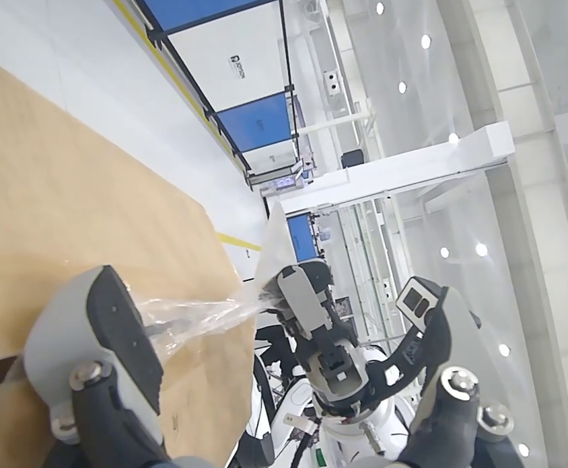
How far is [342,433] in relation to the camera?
279mm

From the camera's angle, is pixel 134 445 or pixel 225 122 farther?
pixel 225 122

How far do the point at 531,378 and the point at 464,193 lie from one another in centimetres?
330.7

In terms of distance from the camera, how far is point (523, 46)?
4580 mm

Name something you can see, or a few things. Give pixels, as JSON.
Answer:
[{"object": "tape", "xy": [201, 314]}]

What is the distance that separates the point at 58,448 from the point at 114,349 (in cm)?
2.9

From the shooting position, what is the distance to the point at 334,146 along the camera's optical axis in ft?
21.799

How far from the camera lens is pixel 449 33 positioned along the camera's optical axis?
5.223 meters

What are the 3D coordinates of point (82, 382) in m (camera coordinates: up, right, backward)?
(-0.034, -0.047, -0.069)

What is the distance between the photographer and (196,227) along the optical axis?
299 mm

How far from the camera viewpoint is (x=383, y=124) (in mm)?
6564

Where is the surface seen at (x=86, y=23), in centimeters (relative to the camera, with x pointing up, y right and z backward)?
(109.4, -102.9, -172.7)

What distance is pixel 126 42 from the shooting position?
216.5 cm

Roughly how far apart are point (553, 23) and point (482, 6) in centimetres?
96.8

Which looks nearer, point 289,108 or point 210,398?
point 210,398

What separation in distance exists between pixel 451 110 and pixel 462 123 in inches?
12.02

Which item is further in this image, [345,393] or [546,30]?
[546,30]

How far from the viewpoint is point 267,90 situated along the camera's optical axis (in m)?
3.699
